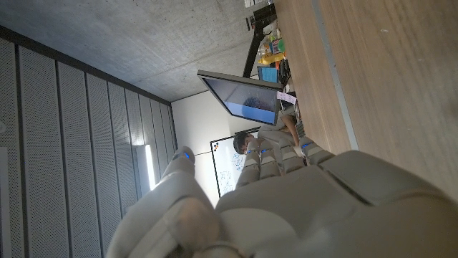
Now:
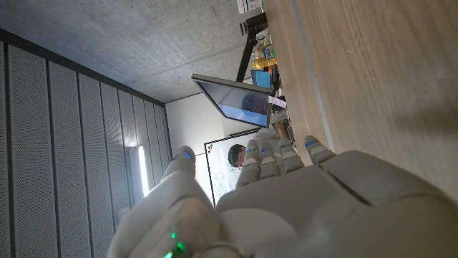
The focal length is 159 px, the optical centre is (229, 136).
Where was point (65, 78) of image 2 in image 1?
[73, 78]
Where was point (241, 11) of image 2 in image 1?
[247, 5]
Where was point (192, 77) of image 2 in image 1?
[198, 73]
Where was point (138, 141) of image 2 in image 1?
[145, 140]
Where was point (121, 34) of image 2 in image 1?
[127, 32]
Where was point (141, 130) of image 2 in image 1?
[148, 128]
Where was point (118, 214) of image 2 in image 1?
[126, 212]
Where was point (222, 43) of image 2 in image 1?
[228, 39]
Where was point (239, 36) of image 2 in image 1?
[245, 32]
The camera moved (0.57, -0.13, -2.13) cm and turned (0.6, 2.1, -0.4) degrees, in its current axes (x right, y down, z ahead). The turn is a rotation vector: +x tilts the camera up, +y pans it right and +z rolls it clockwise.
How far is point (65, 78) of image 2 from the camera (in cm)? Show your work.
In image 1: (73, 78)
Lens distortion: small
Without the rotation = (73, 78) rotated by (-0.6, -2.1, 0.4) degrees = (62, 77)
Shift in x = 62 − 65 = -3 px, too small to triangulate
Depth ≈ 128.3 cm
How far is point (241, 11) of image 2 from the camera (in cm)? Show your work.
In image 1: (247, 5)
Lens distortion: small, but non-square pixels can throw off triangulation
Depth ≈ 95.4 cm
